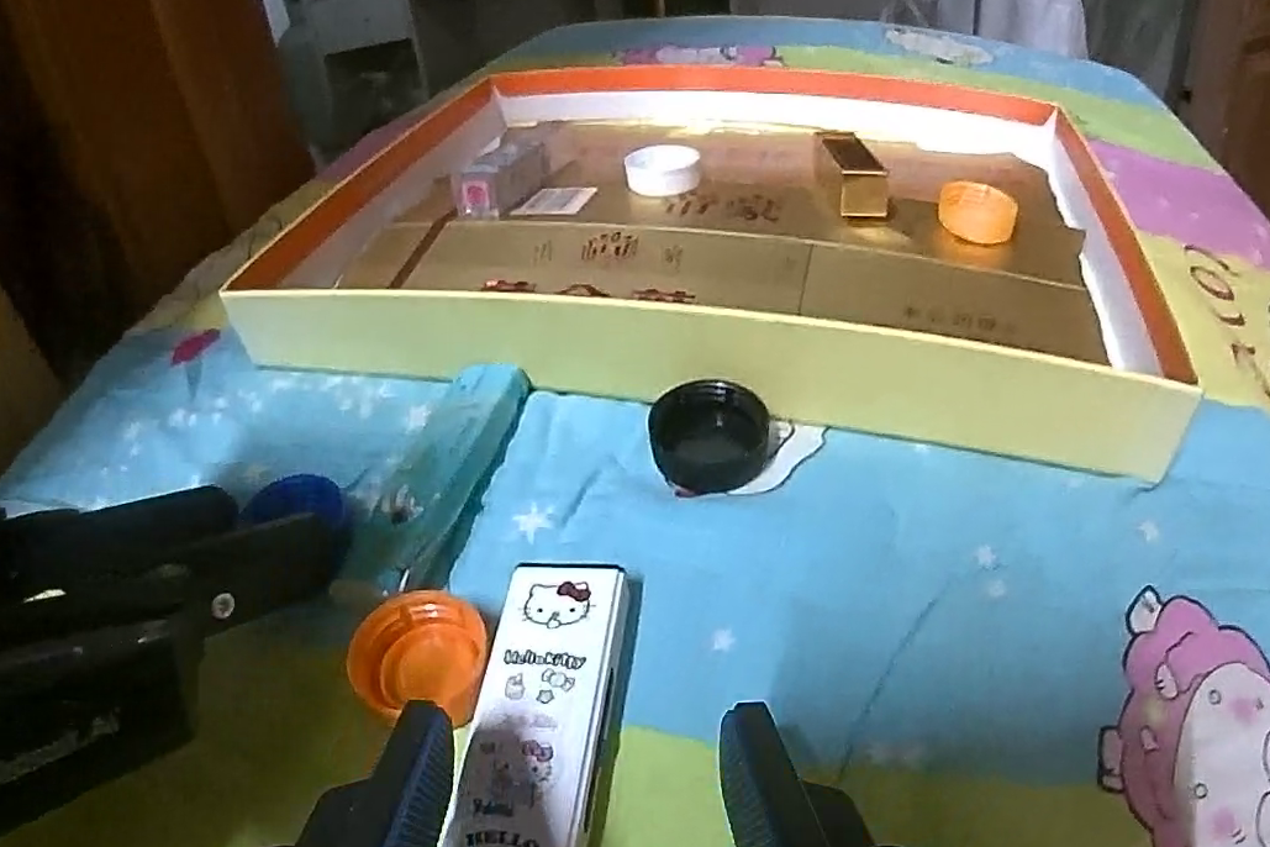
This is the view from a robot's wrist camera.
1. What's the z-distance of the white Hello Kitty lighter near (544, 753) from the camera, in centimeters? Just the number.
13
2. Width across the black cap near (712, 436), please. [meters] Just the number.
0.03
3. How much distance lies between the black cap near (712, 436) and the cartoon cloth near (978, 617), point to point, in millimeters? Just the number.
77
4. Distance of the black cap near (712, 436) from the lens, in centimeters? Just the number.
18
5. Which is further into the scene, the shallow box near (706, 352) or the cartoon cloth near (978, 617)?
shallow box
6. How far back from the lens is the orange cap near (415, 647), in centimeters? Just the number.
16
